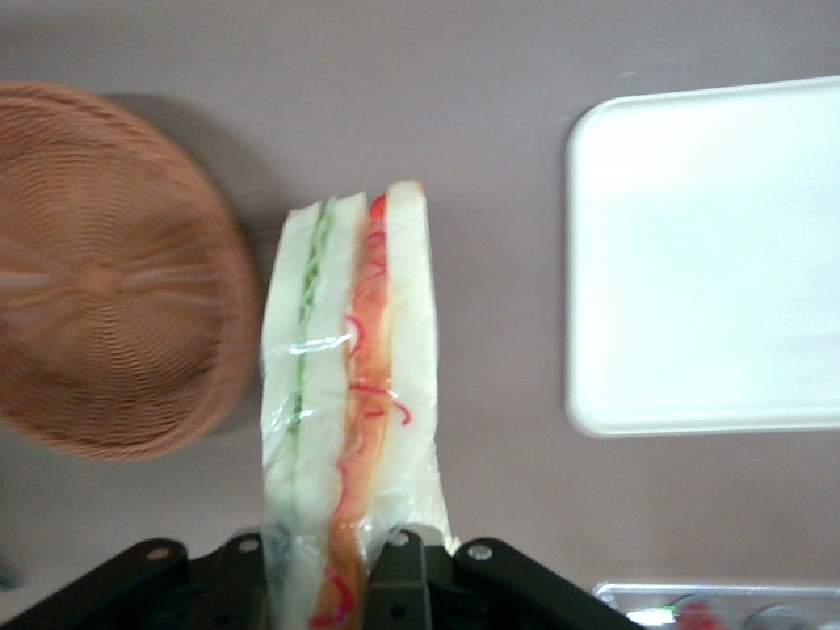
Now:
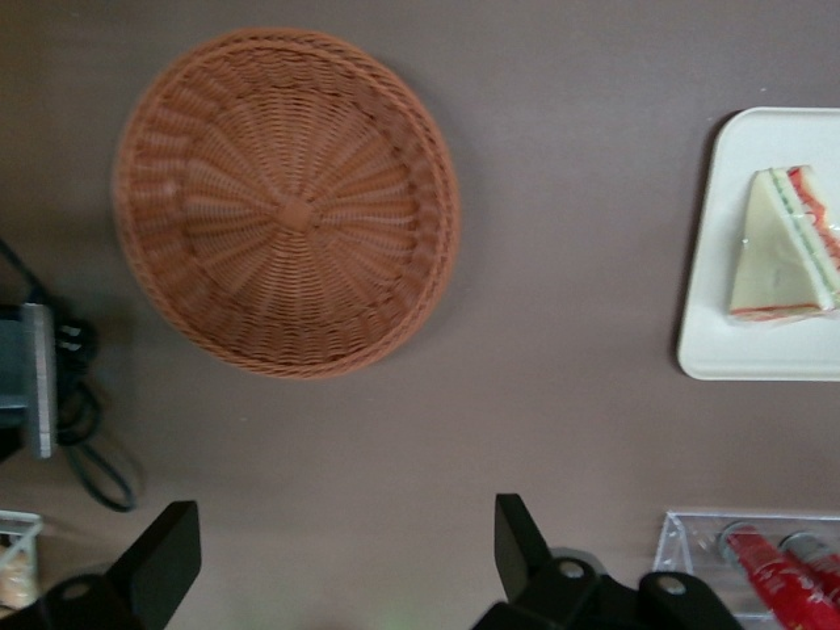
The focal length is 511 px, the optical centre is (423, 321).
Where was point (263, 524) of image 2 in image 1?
hidden
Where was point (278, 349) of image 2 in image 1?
[103, 427]
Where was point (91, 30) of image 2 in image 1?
out of view
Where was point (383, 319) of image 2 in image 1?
[203, 390]
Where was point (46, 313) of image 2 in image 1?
out of view
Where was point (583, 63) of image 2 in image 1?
[386, 70]
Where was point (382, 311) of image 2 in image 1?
[203, 381]
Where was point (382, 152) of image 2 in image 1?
[170, 205]
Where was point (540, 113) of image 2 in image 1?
[346, 137]
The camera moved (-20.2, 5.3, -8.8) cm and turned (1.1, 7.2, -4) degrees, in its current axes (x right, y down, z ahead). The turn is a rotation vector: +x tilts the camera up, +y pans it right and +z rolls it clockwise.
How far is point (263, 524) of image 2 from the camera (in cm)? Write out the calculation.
Match in image 1: hidden, so can't triangulate
Depth ≈ 60.5 cm
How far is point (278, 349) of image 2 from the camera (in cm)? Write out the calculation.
Match in image 1: (103, 427)
Lens distortion: small
Corrected for the turn = (103, 427) rotated by (-1.1, -7.2, 4) degrees = (-4, 421)
Parallax in x = -4 - 278 = -282 px
Pixels from centre = -4 - 423 = -427 px
Depth = (focal length × move right - pixels from centre × move ahead) / parallax = (511 × (-20.2) - (-427) × (-8.8)) / (-282) = (-10322.2 - 3757.6) / (-282) = -14079.8 / (-282) = 49.9 cm
